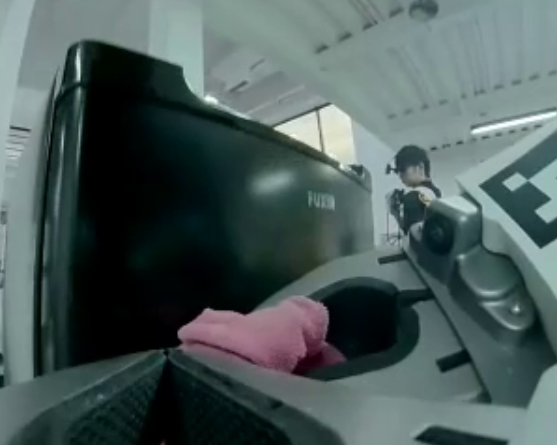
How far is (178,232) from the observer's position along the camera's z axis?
150 millimetres

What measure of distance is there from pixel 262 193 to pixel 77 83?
0.14 m

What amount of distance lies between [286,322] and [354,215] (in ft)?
0.82

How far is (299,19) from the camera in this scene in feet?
7.06

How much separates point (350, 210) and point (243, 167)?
0.19m

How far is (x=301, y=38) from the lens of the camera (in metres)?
2.35

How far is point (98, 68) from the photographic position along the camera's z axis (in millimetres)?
112

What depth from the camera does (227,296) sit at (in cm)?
17.7

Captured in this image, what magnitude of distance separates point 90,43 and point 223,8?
2.01 m

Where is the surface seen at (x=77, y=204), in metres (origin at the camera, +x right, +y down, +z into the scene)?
(-0.089, -0.008, 0.105)

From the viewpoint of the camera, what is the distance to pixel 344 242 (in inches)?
12.89

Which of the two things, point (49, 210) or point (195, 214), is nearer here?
point (49, 210)

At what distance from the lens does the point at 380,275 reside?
0.514 ft

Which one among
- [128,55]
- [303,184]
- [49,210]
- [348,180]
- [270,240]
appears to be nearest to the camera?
[49,210]

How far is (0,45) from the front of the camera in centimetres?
71.1

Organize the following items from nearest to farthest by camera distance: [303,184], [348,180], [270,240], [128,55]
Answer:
[128,55] < [270,240] < [303,184] < [348,180]

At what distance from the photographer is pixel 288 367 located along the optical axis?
0.12 metres

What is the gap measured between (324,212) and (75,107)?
0.23m

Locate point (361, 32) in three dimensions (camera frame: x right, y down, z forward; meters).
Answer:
(0.825, -1.589, 2.311)

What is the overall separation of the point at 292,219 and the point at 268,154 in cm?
5.7

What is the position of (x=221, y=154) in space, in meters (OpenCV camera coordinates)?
(-0.034, -0.044, 0.176)

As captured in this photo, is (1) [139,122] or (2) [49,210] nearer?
(2) [49,210]
